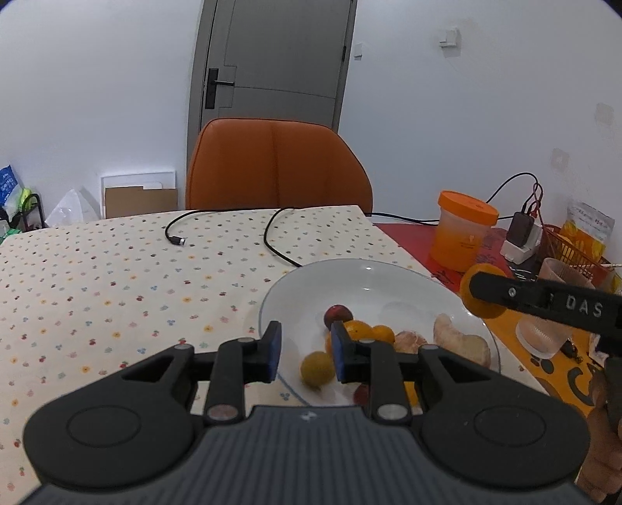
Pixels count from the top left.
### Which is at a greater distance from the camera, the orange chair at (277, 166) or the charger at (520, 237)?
Between the orange chair at (277, 166) and the charger at (520, 237), the greater distance from the camera belongs to the orange chair.

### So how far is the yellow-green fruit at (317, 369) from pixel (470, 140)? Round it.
A string stretched from the yellow-green fruit at (317, 369) to pixel (470, 140) would measure 94 centimeters.

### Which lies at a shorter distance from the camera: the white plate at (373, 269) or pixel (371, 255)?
For the white plate at (373, 269) versus pixel (371, 255), closer to the camera is the white plate at (373, 269).

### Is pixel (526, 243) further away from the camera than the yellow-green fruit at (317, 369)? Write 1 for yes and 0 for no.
1

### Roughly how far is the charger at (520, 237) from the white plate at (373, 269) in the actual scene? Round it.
The 3D distance between the charger at (520, 237) and the white plate at (373, 269) comes to 40 centimeters.

